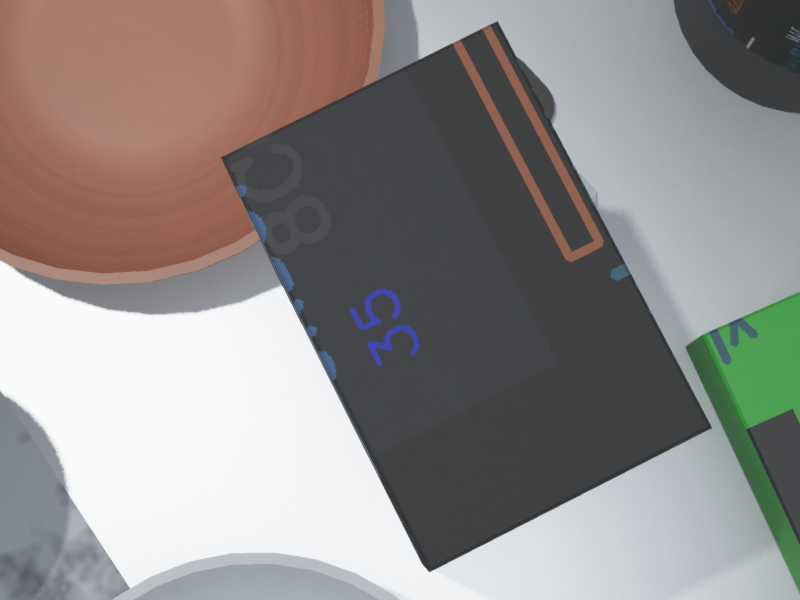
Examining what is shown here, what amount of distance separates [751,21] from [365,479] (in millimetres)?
164

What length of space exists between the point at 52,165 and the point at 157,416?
78 mm

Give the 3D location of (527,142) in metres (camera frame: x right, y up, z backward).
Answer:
(0.026, 0.032, -0.370)

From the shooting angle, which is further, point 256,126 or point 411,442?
point 256,126

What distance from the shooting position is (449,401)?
364 millimetres

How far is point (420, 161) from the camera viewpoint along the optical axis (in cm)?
37.0

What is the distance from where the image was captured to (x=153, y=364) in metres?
0.525

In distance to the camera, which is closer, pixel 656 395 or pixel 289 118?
pixel 656 395

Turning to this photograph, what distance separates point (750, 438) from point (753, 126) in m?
0.097

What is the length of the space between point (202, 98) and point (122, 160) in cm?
2.9

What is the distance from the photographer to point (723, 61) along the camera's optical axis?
51.9 centimetres

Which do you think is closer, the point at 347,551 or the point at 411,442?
the point at 411,442

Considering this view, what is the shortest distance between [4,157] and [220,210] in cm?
6.4

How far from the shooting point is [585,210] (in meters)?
0.369

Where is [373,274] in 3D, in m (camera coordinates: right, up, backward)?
(-0.005, 0.005, -0.367)

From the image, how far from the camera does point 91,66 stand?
532 millimetres

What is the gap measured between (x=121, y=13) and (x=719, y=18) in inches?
6.72

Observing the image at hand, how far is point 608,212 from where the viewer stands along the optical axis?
530mm

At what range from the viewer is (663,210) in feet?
1.740

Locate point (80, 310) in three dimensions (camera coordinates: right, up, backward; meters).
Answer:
(-0.091, -0.003, -0.527)

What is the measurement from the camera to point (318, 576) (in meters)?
0.482
